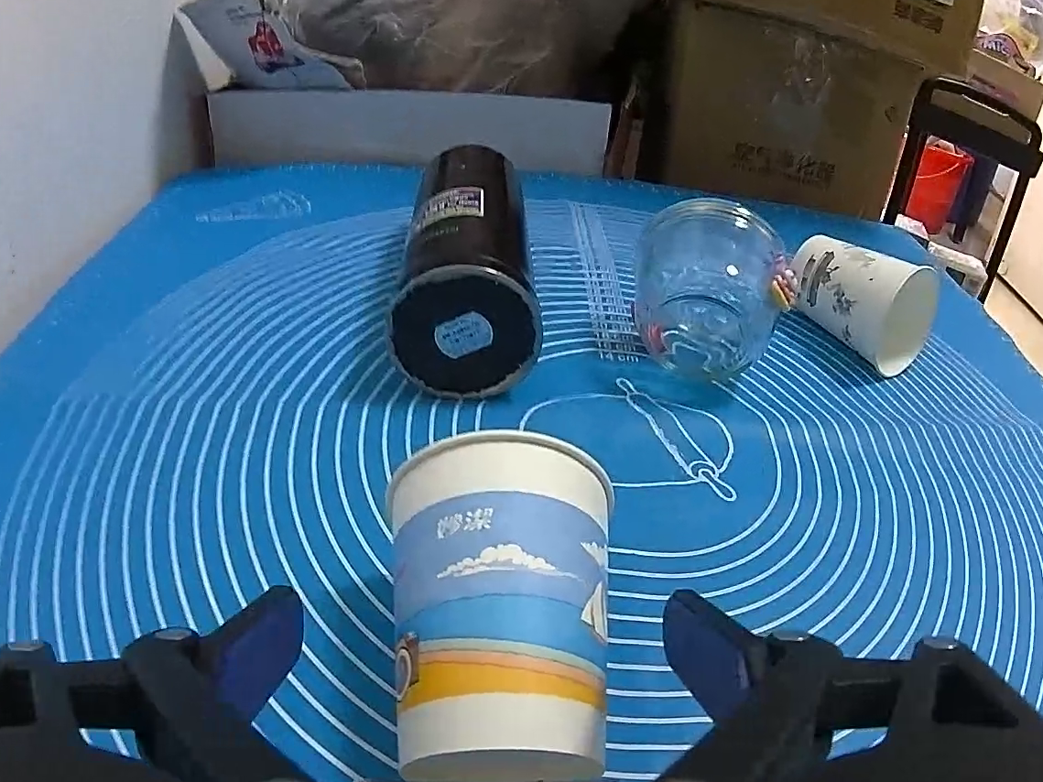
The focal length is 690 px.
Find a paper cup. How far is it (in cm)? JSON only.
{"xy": [499, 607], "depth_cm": 15.4}
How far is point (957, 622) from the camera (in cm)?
21.7
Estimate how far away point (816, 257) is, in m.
0.359
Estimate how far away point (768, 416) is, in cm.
30.6
